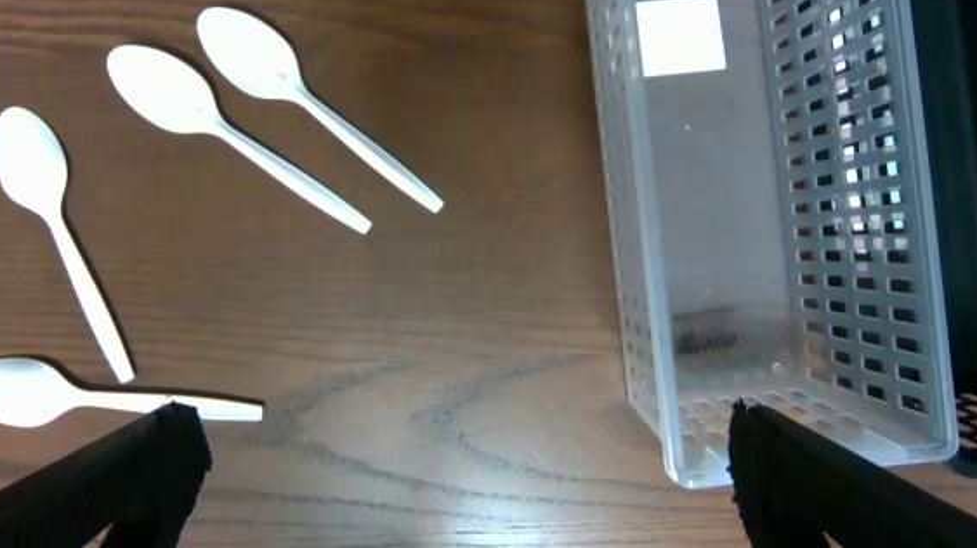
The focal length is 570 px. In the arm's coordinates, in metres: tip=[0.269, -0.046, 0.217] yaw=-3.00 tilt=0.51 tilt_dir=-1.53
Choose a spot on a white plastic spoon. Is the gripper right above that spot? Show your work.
White plastic spoon: pixel (30, 160)
Where the gripper would land: (437, 315)
Error right in the image ~ -0.229 m
Error up in the image ~ 0.086 m
Image right, in the arm's axes = (cos(yaw), sin(yaw)) = (cos(-3.00), sin(-3.00)) = (-0.990, -0.141)
Image up, in the arm's axes = (-sin(yaw), cos(yaw)) = (0.141, -0.990)
Move = error right * image right + error up * image up = -0.229 * (-0.990, -0.141) + 0.086 * (0.141, -0.990) = (0.239, -0.053) m
New position = tip + move = (0.269, -0.046) + (0.239, -0.053) = (0.508, -0.099) m
Length of the move = sqrt(0.239**2 + (-0.053)**2) = 0.245 m
Lined up (within 0.02 m)? 0.245 >= 0.02, so no
